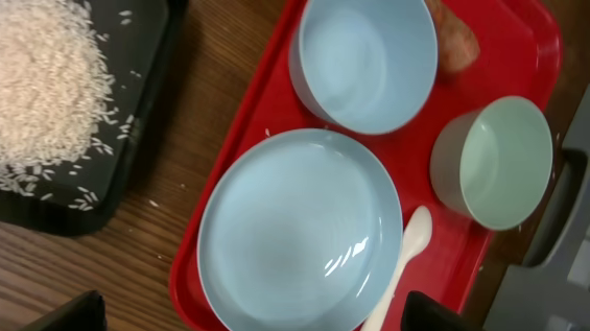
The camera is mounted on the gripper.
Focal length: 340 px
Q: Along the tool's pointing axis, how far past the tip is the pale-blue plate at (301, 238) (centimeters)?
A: About 17.5 cm, forward only.
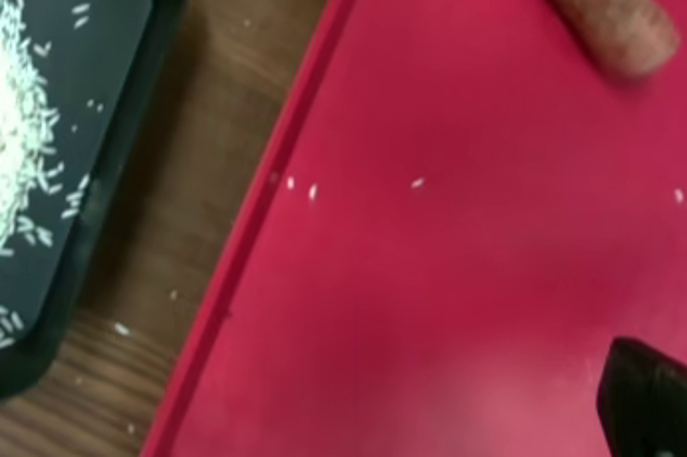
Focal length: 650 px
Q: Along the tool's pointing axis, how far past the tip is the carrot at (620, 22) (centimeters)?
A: About 24.3 cm, forward only.
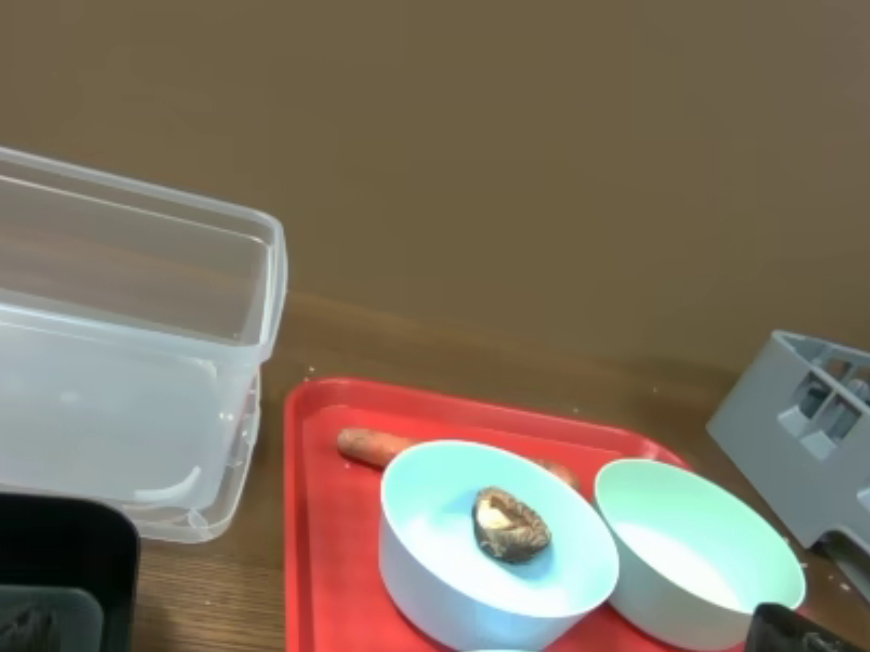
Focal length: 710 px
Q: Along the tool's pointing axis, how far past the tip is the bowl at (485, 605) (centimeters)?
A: About 15.0 cm, forward only.
